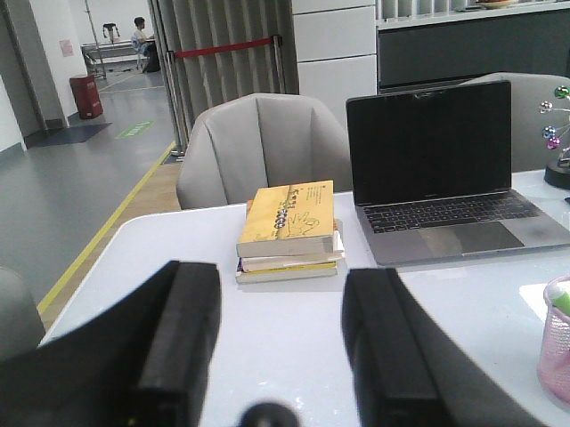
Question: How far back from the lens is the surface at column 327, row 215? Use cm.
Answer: Roughly 69cm.

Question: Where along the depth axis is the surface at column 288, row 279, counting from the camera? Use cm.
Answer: It's about 66cm away.

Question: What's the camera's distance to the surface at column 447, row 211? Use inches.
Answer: Roughly 31in from the viewpoint.

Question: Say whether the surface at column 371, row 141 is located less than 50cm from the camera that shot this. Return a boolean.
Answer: False

